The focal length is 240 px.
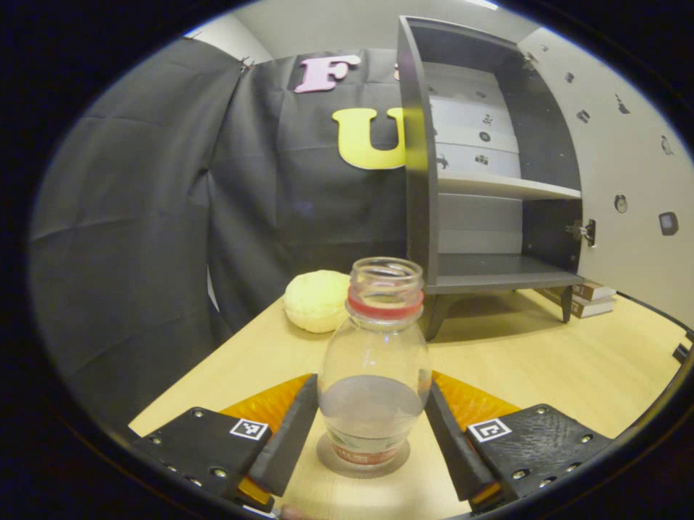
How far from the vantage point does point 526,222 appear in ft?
1.731

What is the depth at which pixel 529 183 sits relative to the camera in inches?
11.93

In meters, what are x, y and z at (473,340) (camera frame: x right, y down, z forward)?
(0.243, 0.180, 0.377)

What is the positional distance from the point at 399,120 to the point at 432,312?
0.755 meters

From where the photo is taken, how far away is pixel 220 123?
748 mm

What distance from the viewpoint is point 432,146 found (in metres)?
0.311

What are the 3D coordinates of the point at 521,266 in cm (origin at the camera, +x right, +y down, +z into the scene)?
(40.1, 1.5, 42.3)

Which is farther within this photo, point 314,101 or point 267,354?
point 314,101

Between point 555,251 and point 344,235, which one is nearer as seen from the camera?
point 555,251

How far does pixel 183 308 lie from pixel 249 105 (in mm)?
976

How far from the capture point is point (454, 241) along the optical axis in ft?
1.924

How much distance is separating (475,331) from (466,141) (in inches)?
24.23

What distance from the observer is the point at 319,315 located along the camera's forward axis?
1.406ft

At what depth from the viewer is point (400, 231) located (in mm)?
752

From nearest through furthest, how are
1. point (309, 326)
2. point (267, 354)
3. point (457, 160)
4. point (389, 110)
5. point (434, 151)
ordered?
point (434, 151), point (267, 354), point (309, 326), point (457, 160), point (389, 110)

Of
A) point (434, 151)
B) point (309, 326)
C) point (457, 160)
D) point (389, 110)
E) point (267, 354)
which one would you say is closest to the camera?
point (434, 151)

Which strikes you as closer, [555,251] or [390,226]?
[555,251]

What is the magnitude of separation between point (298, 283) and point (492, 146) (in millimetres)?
722

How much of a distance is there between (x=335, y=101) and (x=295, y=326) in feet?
3.017

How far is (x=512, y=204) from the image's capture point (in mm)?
539

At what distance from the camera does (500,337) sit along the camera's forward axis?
36.5 cm

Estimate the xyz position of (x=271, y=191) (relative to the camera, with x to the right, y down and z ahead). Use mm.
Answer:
(-279, -283, 776)

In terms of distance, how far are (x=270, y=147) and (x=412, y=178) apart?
584 millimetres
